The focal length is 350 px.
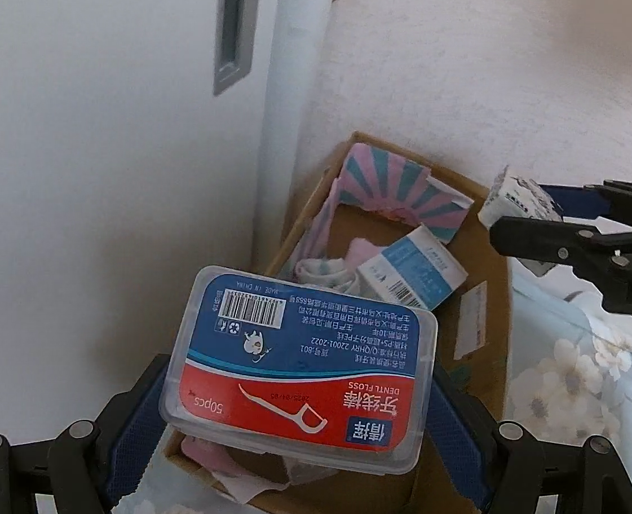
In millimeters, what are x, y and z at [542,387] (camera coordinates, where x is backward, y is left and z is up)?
(-331, -275, -146)

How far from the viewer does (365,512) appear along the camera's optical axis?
23.5cm

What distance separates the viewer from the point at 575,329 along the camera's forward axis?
40.5cm

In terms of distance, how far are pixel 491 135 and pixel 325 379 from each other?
31.3 cm

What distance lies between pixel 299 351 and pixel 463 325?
0.263 m

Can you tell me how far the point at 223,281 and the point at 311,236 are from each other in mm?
217

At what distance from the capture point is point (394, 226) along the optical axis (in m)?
0.416

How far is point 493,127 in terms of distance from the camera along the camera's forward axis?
0.960 ft

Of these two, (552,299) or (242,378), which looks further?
(552,299)

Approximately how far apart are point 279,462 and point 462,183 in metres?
0.327

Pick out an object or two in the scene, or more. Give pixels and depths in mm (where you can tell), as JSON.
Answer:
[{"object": "white door", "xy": [44, 149]}, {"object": "pink-and-teal striped insert", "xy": [388, 189], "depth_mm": 382}, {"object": "clear plastic dental floss box", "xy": [300, 369]}, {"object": "open cardboard box", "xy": [484, 319], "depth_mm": 283}, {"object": "small white-and-blue carton", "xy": [410, 273], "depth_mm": 329}, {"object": "pale blue floral cloth", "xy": [579, 386], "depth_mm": 339}]

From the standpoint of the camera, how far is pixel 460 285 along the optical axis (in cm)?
34.8

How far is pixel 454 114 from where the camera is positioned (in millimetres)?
294

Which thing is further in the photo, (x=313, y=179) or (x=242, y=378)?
(x=313, y=179)

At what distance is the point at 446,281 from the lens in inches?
13.03

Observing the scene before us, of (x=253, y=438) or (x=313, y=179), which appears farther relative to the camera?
(x=313, y=179)

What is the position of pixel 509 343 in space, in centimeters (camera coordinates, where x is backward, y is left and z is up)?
(-23.9, -15.5, -6.4)

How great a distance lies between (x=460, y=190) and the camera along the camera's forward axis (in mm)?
356
